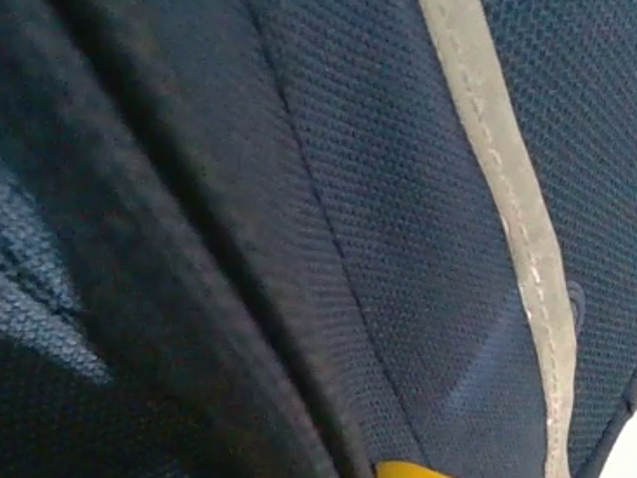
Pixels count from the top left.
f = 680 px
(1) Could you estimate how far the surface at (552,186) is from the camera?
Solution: around 11.3 centimeters
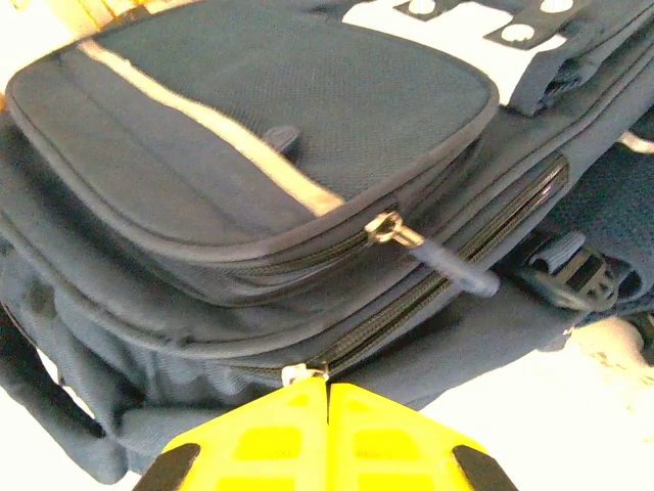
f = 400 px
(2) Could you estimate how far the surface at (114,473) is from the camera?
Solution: around 17.7 centimeters
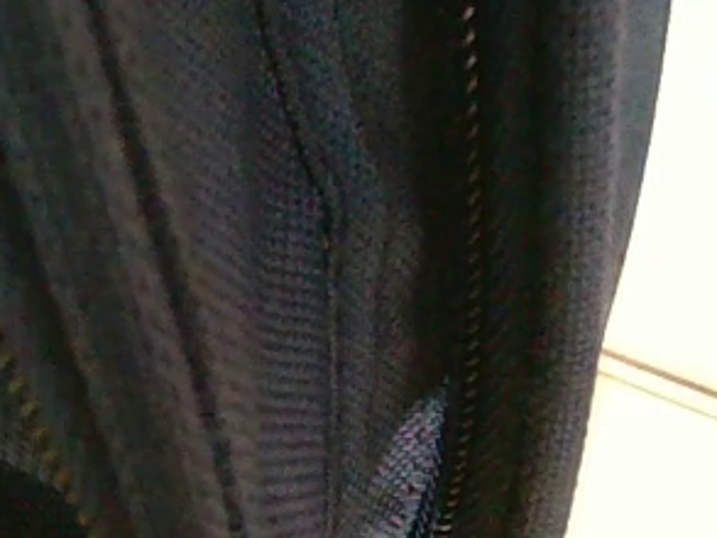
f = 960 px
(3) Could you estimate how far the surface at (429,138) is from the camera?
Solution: around 7.6 centimeters
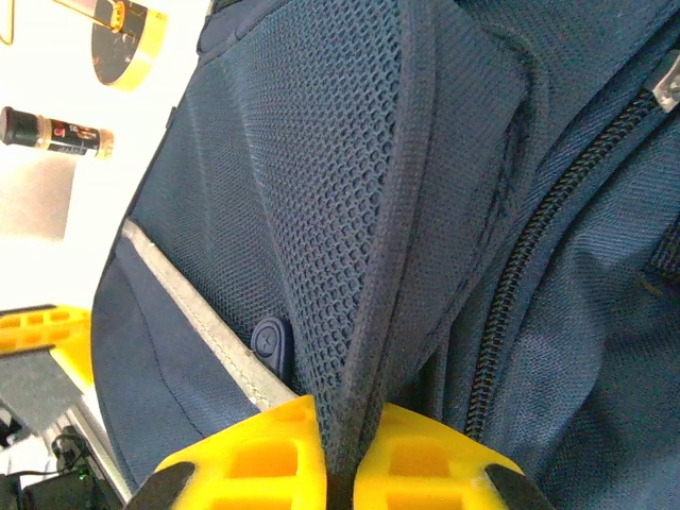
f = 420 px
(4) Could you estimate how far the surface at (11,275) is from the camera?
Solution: around 63.8 centimeters
